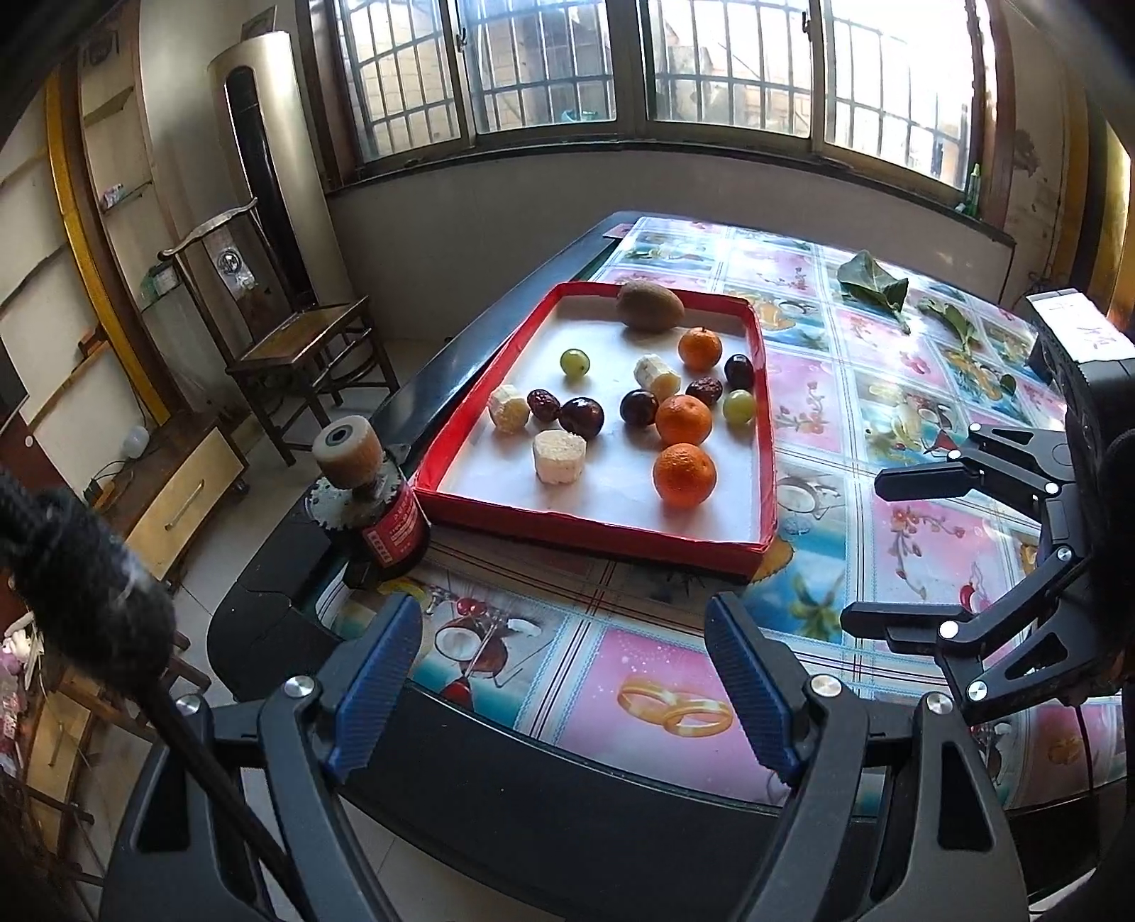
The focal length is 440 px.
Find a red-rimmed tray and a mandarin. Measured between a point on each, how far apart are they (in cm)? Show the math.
Red-rimmed tray: at (474, 478), depth ≈ 27.9 cm
Mandarin: at (683, 469), depth ≈ 22.7 cm
Gap across the image ≈ 12.1 cm
Depth gap = 27.9 - 22.7 = 5.2 cm
Straight-line distance = √(gap across the image² + depth gap²) = √(12.1² + 5.2²) = 13.2 cm
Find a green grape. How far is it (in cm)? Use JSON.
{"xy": [738, 408], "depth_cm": 28.2}
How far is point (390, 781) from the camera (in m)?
0.153
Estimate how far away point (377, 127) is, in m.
1.393
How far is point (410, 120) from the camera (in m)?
1.360
